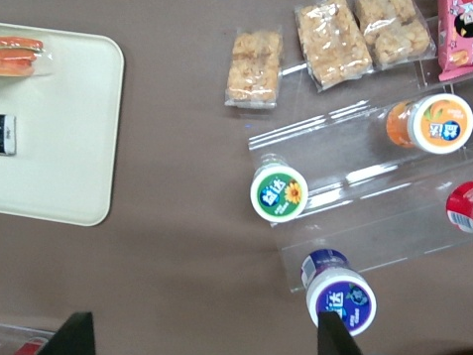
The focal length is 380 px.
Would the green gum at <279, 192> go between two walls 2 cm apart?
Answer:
No.
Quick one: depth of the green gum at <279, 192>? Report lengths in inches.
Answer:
14.3
